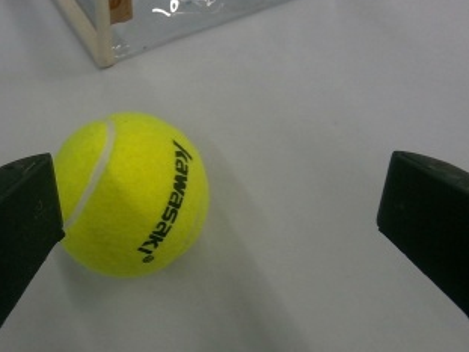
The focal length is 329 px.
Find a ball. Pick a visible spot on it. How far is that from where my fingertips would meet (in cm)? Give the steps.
Where the fingertips would meet: at (221, 189), depth ≈ 11.2 cm
Ball: at (133, 194), depth ≈ 11.2 cm
Forward = object depth - fingertip depth = 11.2 - 11.2 = 0.0 cm
Right of the fingertips ≈ -3.0 cm
Down from the fingertips ≈ 0.2 cm
Total distance = √(forward² + right² + down²) = √(0.0² + (-3.0)² + 0.2²) = 3.0 cm
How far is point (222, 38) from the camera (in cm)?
24.2
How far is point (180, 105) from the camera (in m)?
0.210
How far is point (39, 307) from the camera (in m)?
0.149
